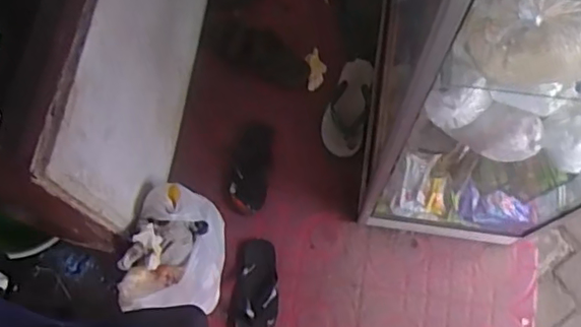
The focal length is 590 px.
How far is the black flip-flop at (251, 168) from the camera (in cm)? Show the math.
Edge pixels: (255, 122), (246, 214)
Real size ≈ 22.9 cm
Size in the image = √((255 − 246)² + (214 − 122)²) = 92 px
Distance from the camera = focal length × real size ÷ size in the image = 590 × 22.9 ÷ 92 = 146.9 cm
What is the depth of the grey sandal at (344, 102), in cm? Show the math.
Edge pixels: (356, 59), (339, 157)
Real size ≈ 25.2 cm
Size in the image = √((356 − 339)² + (157 − 59)²) = 99 px
Distance from the camera = focal length × real size ÷ size in the image = 590 × 25.2 ÷ 99 = 150.2 cm
